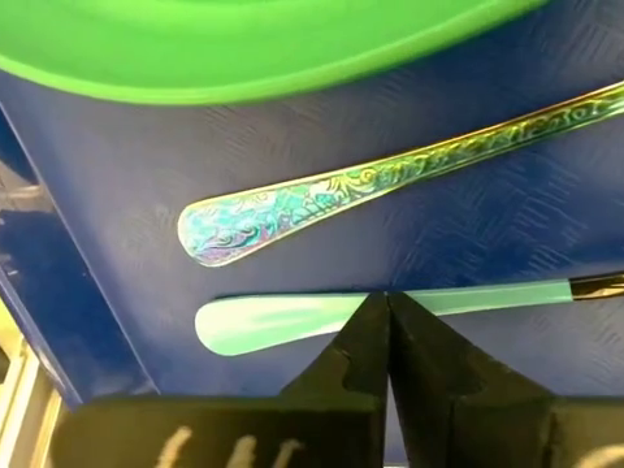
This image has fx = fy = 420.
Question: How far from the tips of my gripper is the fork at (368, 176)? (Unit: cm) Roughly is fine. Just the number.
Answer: 3

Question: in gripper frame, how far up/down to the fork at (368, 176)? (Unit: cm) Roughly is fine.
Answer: up: 3

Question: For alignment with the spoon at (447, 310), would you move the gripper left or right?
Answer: right

